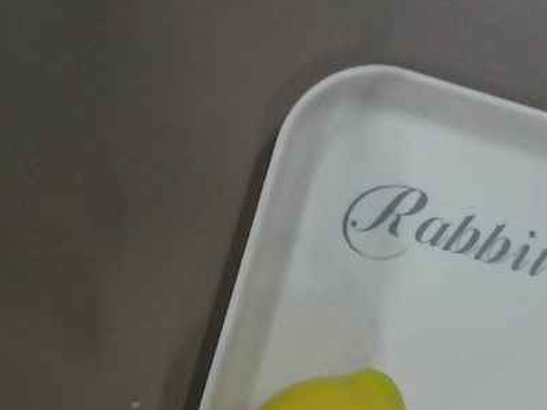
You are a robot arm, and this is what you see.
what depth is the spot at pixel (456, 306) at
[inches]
8.8in
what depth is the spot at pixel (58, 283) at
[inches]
8.8in
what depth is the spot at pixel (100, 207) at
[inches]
8.9in
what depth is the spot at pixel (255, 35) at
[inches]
9.0in
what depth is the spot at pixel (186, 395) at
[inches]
8.8in
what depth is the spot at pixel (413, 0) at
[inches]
9.0in
